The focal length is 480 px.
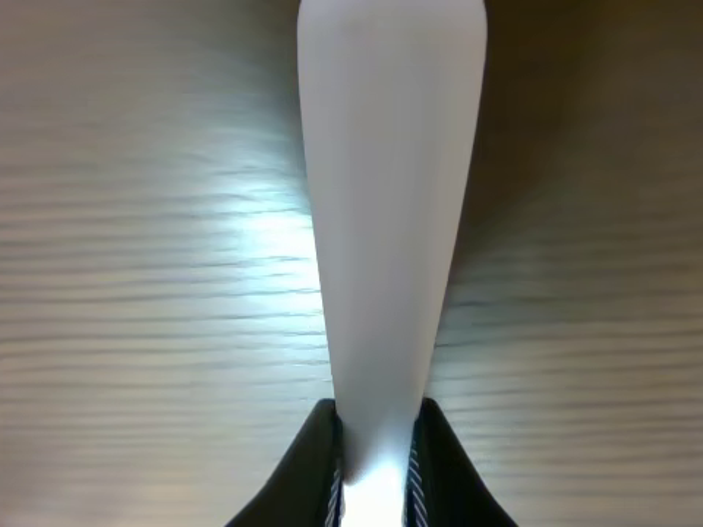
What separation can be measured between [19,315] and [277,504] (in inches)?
3.39

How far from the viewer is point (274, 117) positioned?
79mm

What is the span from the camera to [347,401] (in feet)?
0.278

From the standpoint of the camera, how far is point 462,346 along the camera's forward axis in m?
0.102

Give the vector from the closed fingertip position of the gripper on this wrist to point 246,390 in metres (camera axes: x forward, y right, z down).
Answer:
(0.023, -0.030, -0.003)

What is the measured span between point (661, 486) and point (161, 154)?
14.4 cm

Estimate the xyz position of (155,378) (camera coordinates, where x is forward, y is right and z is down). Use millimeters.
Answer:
(119, -48, 28)

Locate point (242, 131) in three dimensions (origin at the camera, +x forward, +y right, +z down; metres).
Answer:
(0.081, -0.018, -0.022)

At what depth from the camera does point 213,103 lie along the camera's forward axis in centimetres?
7.9

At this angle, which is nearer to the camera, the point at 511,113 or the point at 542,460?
the point at 511,113

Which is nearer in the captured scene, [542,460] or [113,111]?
[113,111]

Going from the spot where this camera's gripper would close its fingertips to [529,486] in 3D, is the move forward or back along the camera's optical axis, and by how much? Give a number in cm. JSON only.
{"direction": "forward", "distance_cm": 3.2}

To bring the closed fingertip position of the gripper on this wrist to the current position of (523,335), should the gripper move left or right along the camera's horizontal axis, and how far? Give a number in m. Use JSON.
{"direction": "right", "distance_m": 0.032}

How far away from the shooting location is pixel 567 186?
0.079 meters

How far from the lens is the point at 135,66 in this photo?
77 millimetres

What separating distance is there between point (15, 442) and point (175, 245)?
0.316 feet

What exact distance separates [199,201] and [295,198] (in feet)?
0.059

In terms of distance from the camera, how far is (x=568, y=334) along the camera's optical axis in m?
0.097

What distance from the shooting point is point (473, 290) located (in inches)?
3.67

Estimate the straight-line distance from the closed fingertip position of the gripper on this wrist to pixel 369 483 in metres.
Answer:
0.012

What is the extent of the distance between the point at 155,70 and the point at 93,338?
0.067 meters

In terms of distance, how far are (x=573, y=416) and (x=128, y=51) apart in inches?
4.60

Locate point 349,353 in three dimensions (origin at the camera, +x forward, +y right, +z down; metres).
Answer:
(0.078, 0.000, 0.015)

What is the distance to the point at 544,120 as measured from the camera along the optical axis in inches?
2.90
